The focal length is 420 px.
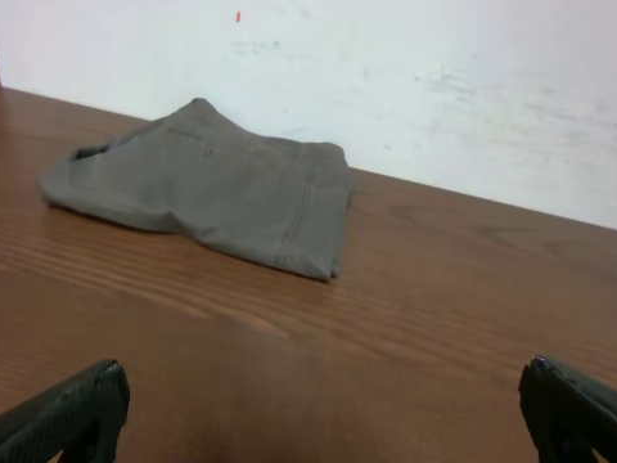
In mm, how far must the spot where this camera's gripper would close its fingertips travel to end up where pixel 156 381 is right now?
212

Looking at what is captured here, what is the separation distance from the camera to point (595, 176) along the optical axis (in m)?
0.549

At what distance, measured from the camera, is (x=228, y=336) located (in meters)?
0.311

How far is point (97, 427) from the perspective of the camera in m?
0.086

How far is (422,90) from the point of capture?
0.525 meters

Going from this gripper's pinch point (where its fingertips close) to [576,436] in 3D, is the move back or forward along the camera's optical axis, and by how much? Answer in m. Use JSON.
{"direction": "back", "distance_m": 0.022}

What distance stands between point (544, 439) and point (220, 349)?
0.247 meters

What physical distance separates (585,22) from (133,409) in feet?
1.912

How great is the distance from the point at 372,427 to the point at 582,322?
0.875 ft

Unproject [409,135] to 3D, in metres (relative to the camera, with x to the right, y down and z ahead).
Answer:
(0.137, -0.129, 0.559)

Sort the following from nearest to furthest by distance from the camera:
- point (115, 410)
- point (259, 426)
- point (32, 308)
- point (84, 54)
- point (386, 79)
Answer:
point (115, 410) → point (259, 426) → point (32, 308) → point (386, 79) → point (84, 54)

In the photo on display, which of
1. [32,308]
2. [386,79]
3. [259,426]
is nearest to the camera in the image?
[259,426]

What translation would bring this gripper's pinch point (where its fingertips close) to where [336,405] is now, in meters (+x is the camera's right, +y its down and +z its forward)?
(0.016, 0.082, 0.182)

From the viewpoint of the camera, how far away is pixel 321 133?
1.889ft

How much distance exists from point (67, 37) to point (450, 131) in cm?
52.4

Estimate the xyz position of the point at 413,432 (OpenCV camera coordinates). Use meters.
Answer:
(0.069, 0.132, 0.269)

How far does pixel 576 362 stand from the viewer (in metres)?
0.349

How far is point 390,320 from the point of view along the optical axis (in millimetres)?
353

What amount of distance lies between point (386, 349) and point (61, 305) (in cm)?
24.5

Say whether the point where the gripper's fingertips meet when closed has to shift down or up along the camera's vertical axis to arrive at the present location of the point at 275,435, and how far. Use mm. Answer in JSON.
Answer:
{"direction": "down", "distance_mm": 90}

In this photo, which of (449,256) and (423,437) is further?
(449,256)

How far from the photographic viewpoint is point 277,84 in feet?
1.803

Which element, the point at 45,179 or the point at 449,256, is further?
the point at 449,256

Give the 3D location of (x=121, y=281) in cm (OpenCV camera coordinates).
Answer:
(-15.0, 4.0, 34.0)

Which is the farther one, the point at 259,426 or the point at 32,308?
the point at 32,308

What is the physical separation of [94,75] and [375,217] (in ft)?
1.425

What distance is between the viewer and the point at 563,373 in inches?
3.16
